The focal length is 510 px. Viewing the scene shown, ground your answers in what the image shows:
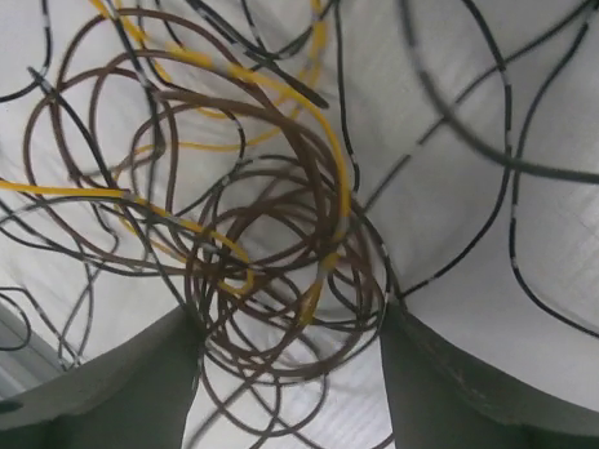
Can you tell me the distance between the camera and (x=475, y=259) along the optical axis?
141 millimetres

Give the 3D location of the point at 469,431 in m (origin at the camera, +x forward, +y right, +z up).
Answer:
(0.079, 0.027, -0.033)

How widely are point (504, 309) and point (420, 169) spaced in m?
0.046

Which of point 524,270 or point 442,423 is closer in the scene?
point 442,423

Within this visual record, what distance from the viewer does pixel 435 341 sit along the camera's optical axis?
4.36 inches

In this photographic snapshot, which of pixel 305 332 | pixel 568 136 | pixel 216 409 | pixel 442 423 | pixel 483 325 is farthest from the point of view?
pixel 216 409

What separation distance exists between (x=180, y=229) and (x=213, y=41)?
6.1 centimetres

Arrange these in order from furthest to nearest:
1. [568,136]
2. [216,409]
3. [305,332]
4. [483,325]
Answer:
[216,409]
[305,332]
[483,325]
[568,136]

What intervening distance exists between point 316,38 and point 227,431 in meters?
0.146

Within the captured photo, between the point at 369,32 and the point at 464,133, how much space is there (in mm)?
36

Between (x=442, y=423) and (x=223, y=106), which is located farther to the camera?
(x=223, y=106)

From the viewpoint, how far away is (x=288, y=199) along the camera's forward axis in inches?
6.12

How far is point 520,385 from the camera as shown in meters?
0.087

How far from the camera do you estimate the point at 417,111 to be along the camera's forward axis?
0.136m

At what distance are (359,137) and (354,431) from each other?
101 mm

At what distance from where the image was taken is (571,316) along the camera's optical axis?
0.444 feet

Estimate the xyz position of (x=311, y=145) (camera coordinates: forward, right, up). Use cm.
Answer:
(14.8, 0.4, 2.3)

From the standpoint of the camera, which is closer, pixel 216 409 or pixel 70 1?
pixel 70 1

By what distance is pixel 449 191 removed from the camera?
13.8 centimetres

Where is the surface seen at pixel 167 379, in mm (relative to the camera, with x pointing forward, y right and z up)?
(116, -31, -37)

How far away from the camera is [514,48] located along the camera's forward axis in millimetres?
124

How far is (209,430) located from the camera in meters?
0.196

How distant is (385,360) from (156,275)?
88 millimetres
